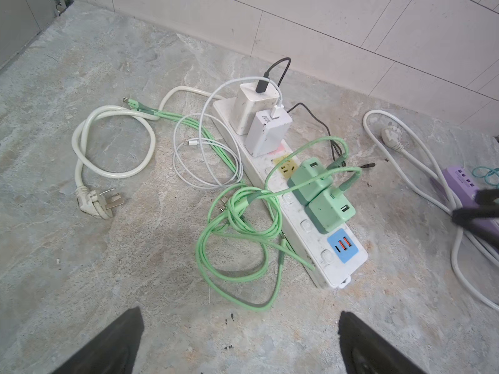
Must the green plugs at (329, 209) go left or right to be in the horizontal centre of the picture?
Answer:
Left.
Which is it in the photo: is the green plugs at (329, 209) to the left or to the right of the three-pin plug at (103, 202)?
Answer:
Right.
Gripper fixed: must the white power strip at (327, 259) move left to align with it? True or false?
Answer:
True.
can you tell me if the white power strip at (327, 259) is down or up from the three-pin plug at (103, 202) in the picture?
Answer:
Down.
